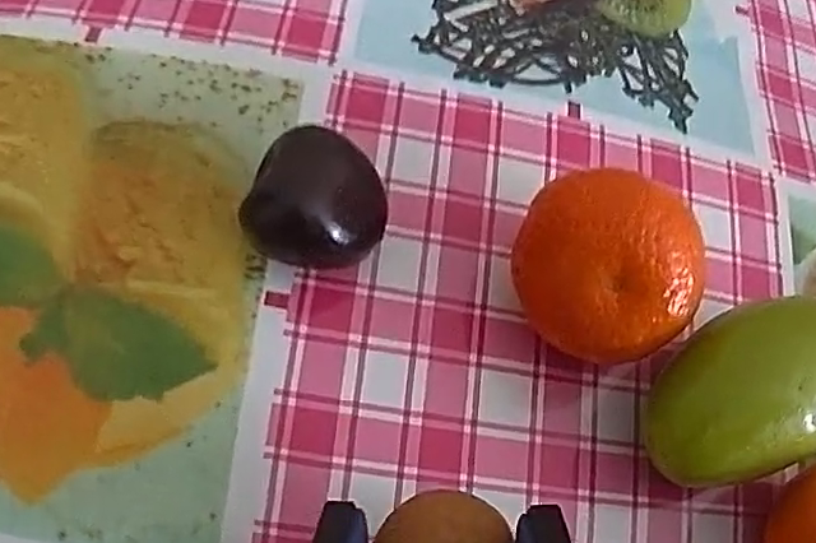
Hit the green mango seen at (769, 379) from its left side, as seen in the image: would it move toward the picture's middle? Return JSON.
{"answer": "no"}
If I push the green mango from its left side, will it move away from the centre or toward the centre of the photo? Return JSON.
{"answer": "away from the centre"}
If I tell a helper to swap the orange seen at (606, 258) with the dark cherry seen at (315, 207), in which direction would they carry the dark cherry seen at (315, 207) across the image, right or left? Return JSON.
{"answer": "right"}
Cropping slivers off the image's lower edge, which object is lost sooner, the green mango or the dark cherry seen at (315, 207)? Return JSON.
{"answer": "the green mango"}
Suppose the orange seen at (606, 258) slid a tiny bit right within the picture. Would its on-screen distance from the dark cherry seen at (315, 207) grow? Return JSON.
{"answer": "yes"}
Picture a shutter sliding up over the image from the bottom. Which gets covered first: the dark cherry seen at (315, 207) or the green mango? Return JSON.
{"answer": "the green mango"}
